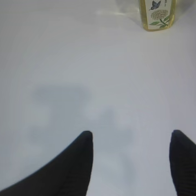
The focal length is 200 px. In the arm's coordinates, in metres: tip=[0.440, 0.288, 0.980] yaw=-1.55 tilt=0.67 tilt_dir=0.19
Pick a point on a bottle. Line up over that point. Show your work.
Bottle: at (157, 14)
Where the gripper would land: (147, 149)
Gap right in the image: about 0.024 m
Gap up in the image: about 0.223 m
Image right, in the arm's axes = (cos(yaw), sin(yaw)) = (cos(-1.55), sin(-1.55)) = (0.021, -1.000)
Image up, in the arm's axes = (-sin(yaw), cos(yaw)) = (1.000, 0.021)
Move = gap right * image right + gap up * image up = 0.024 * (0.021, -1.000) + 0.223 * (1.000, 0.021) = (0.224, -0.019) m
Goal = tip + move = (0.440, 0.288) + (0.224, -0.019) = (0.664, 0.269) m
Distance to move = sqrt(0.224^2 + (-0.019)^2) = 0.225 m
Lined up already (within 0.02 m)? 0.225 >= 0.02, so no
